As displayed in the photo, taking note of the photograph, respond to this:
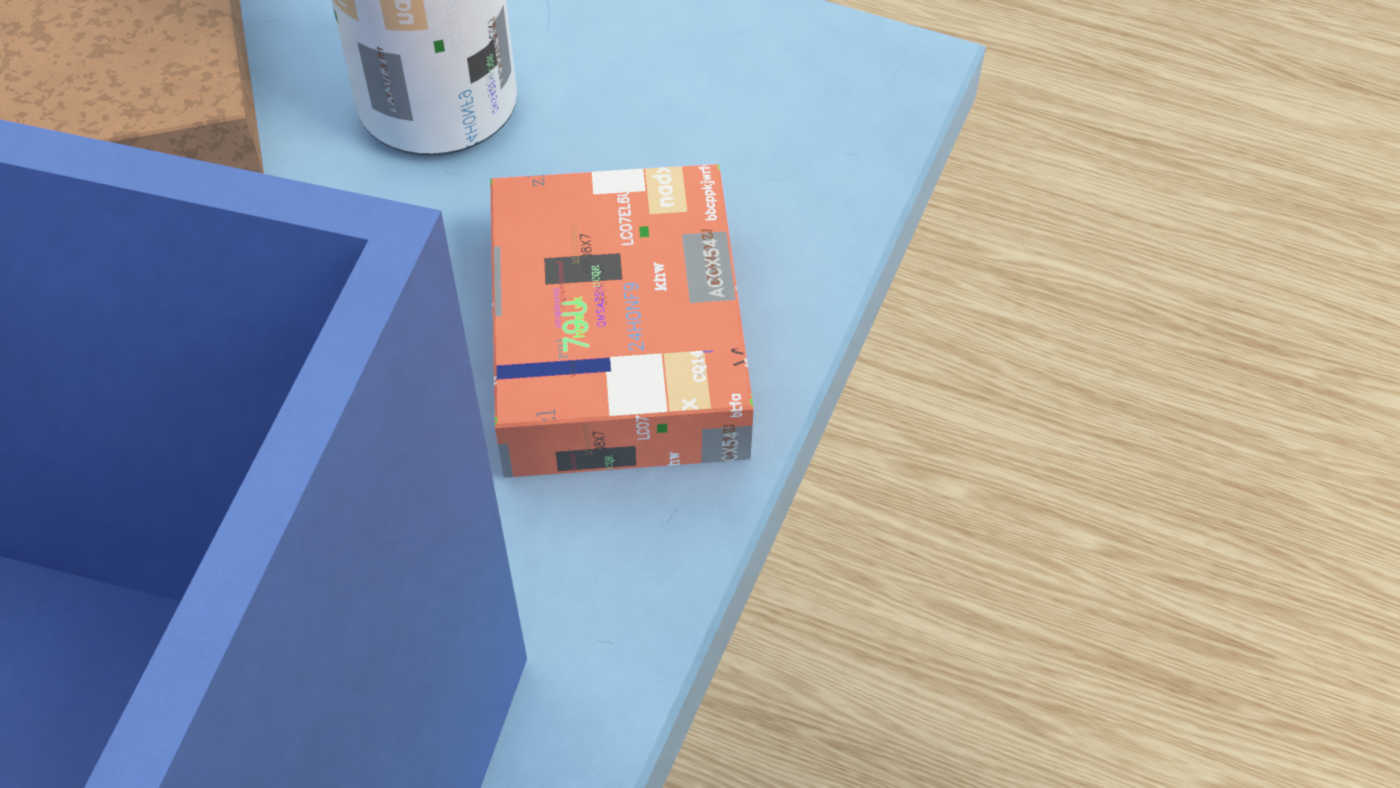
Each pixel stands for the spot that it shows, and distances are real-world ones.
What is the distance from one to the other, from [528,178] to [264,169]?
0.320ft

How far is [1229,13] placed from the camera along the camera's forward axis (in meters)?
1.678

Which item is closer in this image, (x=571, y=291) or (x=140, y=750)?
(x=140, y=750)

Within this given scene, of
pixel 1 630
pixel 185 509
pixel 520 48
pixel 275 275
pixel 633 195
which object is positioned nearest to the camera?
pixel 275 275

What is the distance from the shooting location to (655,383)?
41.2 centimetres

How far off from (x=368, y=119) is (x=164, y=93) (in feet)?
0.205

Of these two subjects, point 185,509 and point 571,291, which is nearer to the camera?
point 185,509

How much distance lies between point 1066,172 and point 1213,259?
171 millimetres

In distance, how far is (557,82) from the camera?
1.700 feet

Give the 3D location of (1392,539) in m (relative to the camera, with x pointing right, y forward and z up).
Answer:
(0.588, 1.289, -0.123)

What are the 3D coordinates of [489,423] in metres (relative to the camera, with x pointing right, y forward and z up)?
(-0.060, 0.436, -0.008)

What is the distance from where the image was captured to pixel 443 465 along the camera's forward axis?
0.285m

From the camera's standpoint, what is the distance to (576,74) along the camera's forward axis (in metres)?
0.521

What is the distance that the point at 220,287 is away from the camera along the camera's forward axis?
10.73 inches

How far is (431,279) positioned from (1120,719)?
1045mm

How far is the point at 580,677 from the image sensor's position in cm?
39.0

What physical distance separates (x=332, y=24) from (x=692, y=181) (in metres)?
0.163

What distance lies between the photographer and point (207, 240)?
10.31 inches

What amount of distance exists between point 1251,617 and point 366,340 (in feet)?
3.750

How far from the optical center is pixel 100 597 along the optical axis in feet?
1.305

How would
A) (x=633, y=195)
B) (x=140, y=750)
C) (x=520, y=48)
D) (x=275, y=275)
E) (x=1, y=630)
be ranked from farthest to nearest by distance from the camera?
(x=520, y=48), (x=633, y=195), (x=1, y=630), (x=275, y=275), (x=140, y=750)

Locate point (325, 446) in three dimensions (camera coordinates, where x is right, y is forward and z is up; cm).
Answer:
(-5.6, 22.6, -0.8)
